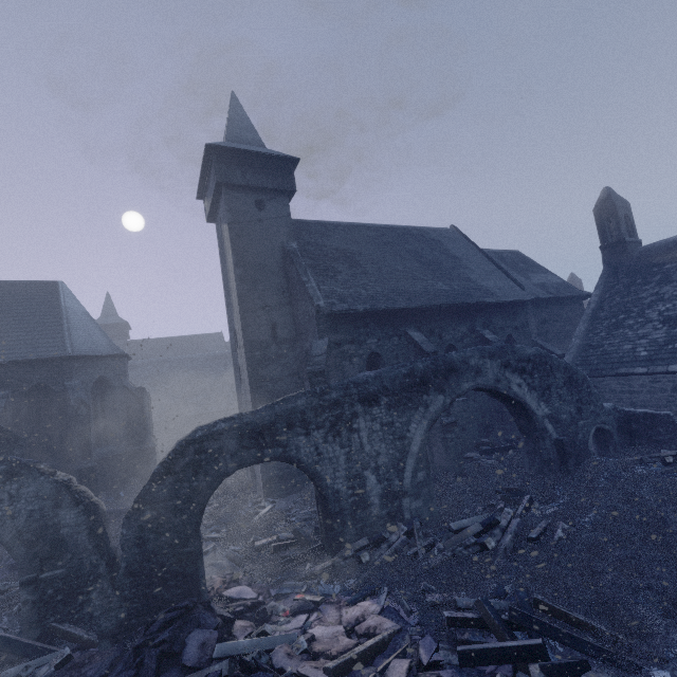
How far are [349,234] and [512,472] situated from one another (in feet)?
45.2

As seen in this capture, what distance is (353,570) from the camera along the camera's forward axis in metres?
7.83

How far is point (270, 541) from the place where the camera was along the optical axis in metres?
9.57

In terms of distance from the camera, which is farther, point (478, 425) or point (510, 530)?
point (478, 425)

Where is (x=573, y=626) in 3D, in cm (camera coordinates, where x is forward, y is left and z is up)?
(538, -374, -458)

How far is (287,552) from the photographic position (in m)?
8.83

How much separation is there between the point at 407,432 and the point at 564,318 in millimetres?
17252

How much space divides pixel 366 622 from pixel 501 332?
1532 cm

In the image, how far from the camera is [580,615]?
546 cm

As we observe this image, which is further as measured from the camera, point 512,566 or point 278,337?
point 278,337

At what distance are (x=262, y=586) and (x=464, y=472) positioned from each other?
864 cm

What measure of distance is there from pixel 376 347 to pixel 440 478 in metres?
5.66

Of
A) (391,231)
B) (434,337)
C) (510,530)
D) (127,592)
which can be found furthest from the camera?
(391,231)

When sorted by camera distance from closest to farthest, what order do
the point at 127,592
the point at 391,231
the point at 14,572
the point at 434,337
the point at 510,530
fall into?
the point at 127,592 → the point at 510,530 → the point at 14,572 → the point at 434,337 → the point at 391,231

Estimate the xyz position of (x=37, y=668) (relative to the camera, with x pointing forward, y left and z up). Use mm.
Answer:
(6281, 5584, -6114)

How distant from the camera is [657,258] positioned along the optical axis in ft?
58.1

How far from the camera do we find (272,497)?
13.8m

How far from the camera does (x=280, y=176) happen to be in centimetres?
1638

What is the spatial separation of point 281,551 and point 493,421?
39.3 feet

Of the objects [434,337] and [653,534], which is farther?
[434,337]

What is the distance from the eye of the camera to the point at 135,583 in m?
6.88

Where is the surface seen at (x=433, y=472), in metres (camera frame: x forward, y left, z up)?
(14.40, -4.03, -5.69)

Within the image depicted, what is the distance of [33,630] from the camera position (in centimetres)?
699
